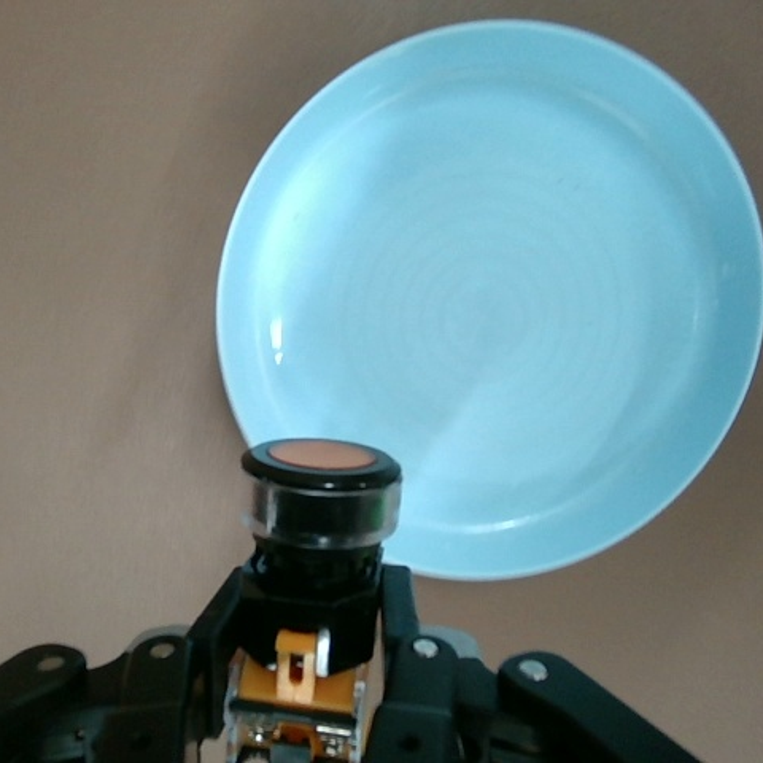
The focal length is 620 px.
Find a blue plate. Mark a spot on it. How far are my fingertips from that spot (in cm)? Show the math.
Where the fingertips would meet: at (316, 621), depth ≈ 16.4 cm
Blue plate: at (493, 277), depth ≈ 21.3 cm
Ahead = object depth − fingertip depth = 21.3 − 16.4 = 4.9 cm
Right of the fingertips ≈ 5.8 cm
Down from the fingertips ≈ -10.1 cm
Total distance = √(ahead² + right² + down²) = √(4.9² + 5.8² + (-10.1)²) = 12.6 cm
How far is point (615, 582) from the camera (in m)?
0.247
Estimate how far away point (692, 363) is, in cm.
22.1
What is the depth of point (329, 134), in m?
0.197
